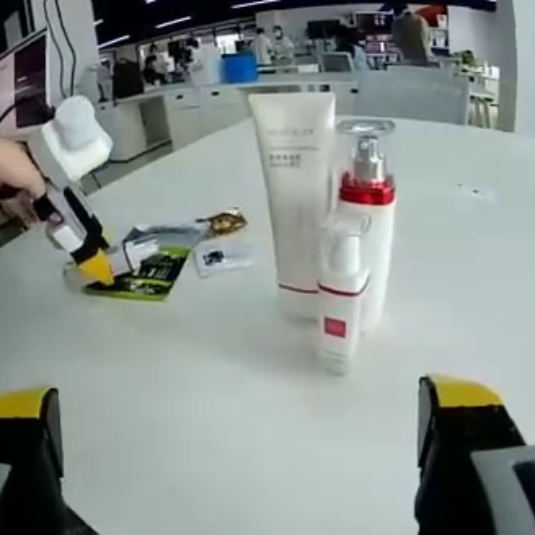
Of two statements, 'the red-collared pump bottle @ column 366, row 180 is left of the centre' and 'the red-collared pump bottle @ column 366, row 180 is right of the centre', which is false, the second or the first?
the first
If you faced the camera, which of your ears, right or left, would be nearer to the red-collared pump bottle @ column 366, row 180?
left
